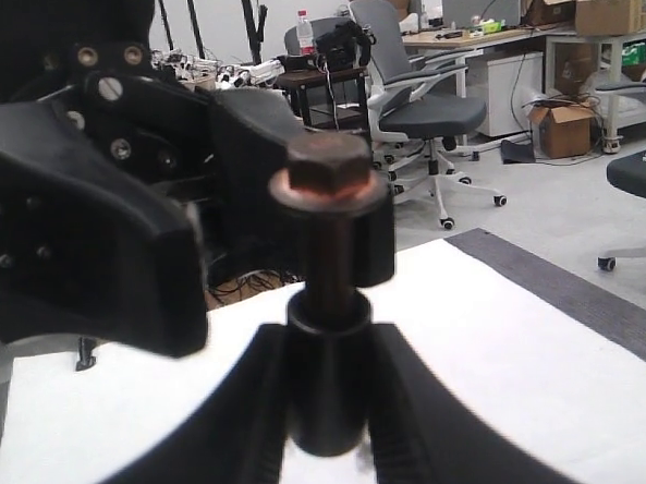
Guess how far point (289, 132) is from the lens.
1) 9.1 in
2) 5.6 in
2) 5.6 in
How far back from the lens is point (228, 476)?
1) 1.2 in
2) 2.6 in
2) 2.6 in
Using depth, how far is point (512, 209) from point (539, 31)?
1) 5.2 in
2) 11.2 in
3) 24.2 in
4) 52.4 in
4) 52.4 in
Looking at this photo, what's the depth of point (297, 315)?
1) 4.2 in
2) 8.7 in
1) 4.2 in
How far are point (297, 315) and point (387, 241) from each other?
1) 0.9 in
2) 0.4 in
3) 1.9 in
1) 0.9 in
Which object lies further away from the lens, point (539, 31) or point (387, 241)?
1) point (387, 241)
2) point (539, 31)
2) point (539, 31)
